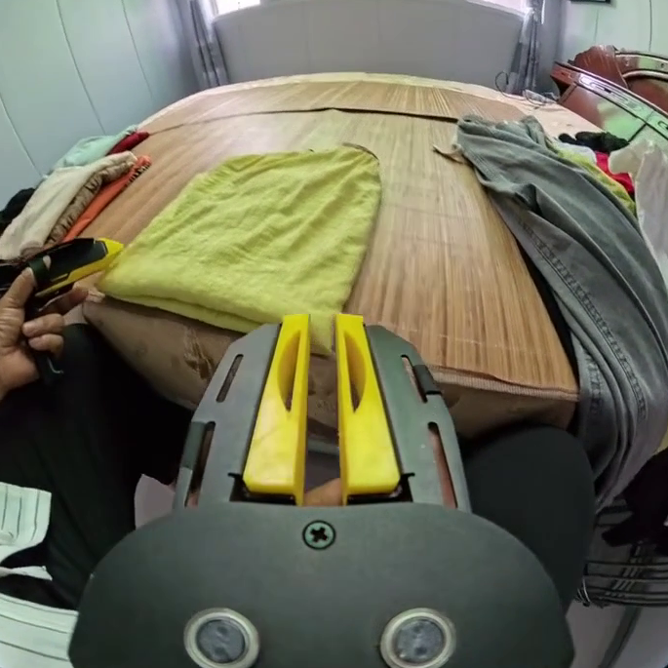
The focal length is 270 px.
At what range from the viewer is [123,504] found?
235mm

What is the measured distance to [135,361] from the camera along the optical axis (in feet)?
1.113

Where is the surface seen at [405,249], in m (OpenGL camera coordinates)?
(0.086, 0.101, -0.311)

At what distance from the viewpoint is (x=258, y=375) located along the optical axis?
8.6cm

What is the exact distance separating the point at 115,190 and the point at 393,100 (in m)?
0.889

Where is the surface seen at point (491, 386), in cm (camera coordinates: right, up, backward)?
(14.1, -4.7, -21.7)

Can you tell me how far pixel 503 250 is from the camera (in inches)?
12.15

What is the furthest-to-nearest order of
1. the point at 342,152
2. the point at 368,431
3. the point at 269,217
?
1. the point at 342,152
2. the point at 269,217
3. the point at 368,431

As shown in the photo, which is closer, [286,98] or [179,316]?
[179,316]

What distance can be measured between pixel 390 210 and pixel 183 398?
0.413m

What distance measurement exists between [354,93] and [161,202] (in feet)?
2.813

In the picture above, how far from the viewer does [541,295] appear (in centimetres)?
26.2

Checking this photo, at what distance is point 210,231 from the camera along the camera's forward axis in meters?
0.301

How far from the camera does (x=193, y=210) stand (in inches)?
13.42

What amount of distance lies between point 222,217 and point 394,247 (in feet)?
0.724

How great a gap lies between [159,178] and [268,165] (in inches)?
12.91

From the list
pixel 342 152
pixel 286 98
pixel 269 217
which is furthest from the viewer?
pixel 286 98

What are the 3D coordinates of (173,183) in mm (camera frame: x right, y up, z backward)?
(-339, 316, -463)

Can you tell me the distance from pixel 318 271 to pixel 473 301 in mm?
166

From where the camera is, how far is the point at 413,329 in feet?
0.825

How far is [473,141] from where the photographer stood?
0.415 meters

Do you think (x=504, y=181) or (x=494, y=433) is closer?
(x=494, y=433)
